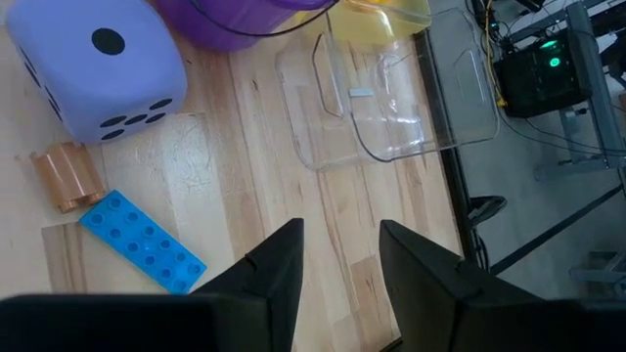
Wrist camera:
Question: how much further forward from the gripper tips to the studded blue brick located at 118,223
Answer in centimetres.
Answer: 11.5 cm in the pointing direction.

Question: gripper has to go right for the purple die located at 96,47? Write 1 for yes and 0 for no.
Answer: 0

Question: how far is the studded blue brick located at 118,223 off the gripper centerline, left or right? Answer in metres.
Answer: Just about 0.158 m left.

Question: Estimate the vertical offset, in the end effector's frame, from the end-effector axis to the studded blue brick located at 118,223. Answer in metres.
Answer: Go 0.061 m down.

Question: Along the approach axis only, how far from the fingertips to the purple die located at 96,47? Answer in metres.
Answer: 0.106 m or so.

